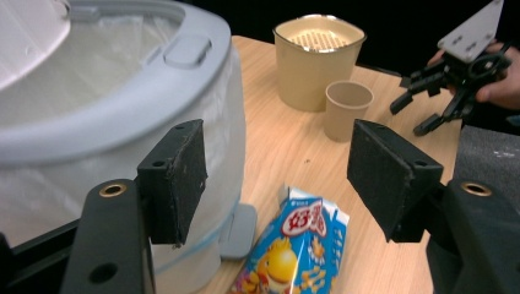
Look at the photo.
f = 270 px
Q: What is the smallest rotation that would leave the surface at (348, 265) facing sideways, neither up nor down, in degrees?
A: 90
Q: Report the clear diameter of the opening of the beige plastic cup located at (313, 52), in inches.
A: 5.3
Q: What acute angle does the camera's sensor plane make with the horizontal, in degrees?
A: 44
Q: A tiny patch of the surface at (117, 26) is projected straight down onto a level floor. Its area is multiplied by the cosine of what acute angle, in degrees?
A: 86
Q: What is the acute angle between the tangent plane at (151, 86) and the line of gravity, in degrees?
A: 80
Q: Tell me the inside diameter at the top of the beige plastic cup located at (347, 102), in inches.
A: 2.6
